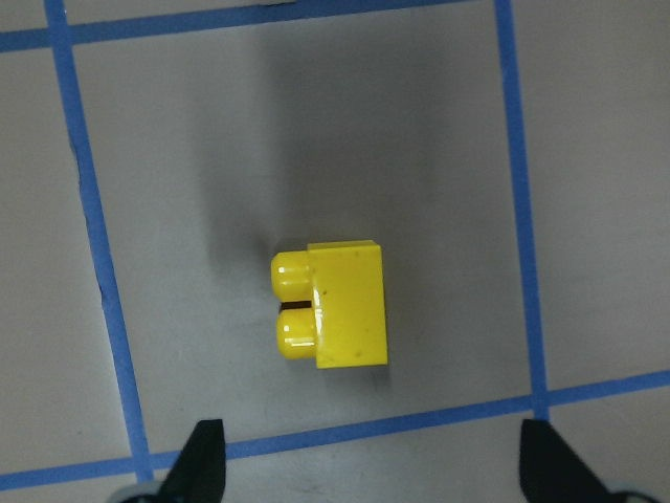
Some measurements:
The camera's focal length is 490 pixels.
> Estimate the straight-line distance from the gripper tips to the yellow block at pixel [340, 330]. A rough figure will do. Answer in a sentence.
I estimate 0.09 m.
